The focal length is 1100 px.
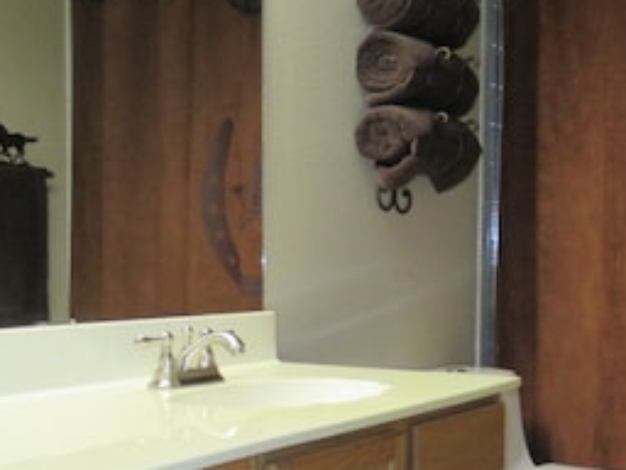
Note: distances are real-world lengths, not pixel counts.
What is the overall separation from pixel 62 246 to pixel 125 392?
0.83 ft

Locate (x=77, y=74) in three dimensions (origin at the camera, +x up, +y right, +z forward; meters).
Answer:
(0.25, -0.37, 1.88)

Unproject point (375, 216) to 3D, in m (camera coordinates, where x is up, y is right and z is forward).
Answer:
(0.04, 0.15, 2.60)

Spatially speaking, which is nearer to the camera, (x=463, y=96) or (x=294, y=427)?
(x=294, y=427)

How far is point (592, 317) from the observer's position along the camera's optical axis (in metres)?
2.87

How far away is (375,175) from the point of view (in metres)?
2.56

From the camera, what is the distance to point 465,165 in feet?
9.03

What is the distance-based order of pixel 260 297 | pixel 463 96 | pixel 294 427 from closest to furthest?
pixel 294 427, pixel 260 297, pixel 463 96

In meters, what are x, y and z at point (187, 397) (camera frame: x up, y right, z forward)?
(-0.27, -0.20, 1.85)

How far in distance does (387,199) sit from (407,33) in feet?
1.25

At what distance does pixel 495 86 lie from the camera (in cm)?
310

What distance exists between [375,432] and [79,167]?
65cm

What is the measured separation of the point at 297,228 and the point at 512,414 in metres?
0.79

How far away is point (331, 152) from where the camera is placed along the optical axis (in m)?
2.45

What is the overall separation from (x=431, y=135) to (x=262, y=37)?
47 centimetres

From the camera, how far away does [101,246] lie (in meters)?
1.92

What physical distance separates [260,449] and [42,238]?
59cm

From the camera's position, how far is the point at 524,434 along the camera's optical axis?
2.89 m

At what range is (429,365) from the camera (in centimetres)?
281

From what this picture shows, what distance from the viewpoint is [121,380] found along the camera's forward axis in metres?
1.92

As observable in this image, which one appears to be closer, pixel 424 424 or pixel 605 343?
pixel 424 424

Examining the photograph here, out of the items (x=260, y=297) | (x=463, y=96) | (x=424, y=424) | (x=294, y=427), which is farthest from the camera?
(x=463, y=96)

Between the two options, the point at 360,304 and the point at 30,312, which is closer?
the point at 30,312
